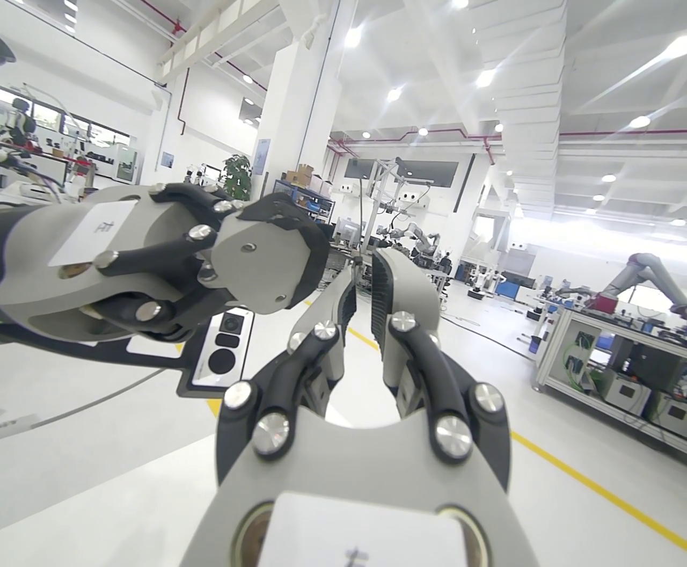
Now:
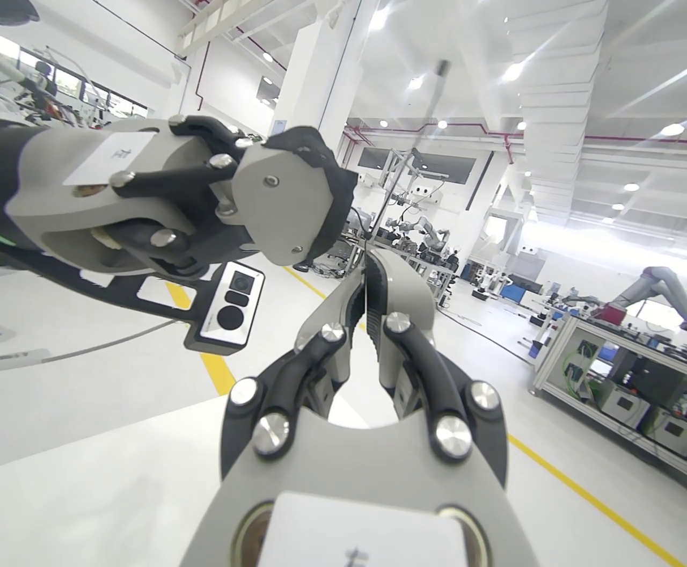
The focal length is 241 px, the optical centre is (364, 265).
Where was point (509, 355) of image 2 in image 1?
[509, 352]
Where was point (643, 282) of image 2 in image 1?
[630, 269]
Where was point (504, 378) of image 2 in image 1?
[507, 376]
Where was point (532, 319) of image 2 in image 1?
[529, 314]
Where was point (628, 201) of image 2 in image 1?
[607, 191]
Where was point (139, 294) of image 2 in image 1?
[128, 348]
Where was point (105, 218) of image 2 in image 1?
[91, 297]
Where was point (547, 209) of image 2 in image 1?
[531, 205]
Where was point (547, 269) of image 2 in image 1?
[538, 263]
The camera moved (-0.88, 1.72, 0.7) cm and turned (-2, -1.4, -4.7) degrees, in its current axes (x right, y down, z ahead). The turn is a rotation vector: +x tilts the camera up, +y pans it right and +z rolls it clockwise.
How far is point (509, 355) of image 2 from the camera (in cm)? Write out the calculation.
Same point in image 1: (509, 352)
Lens distortion: small
With the camera's turn undone = (509, 352) rotated by (2, 1.4, 4.7) degrees = (508, 356)
Shift in x = 508 − 509 = -1 px, too small to triangulate
Depth by eye ≈ 342.2 cm
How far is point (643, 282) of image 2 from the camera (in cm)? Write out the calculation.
Same point in image 1: (630, 269)
Lens distortion: small
With the camera's turn undone = (630, 269) rotated by (2, 1.4, 4.7) degrees = (642, 283)
Shift in x = 642 − 643 = -1 px, too small to triangulate
Depth by eye ≈ 242.7 cm
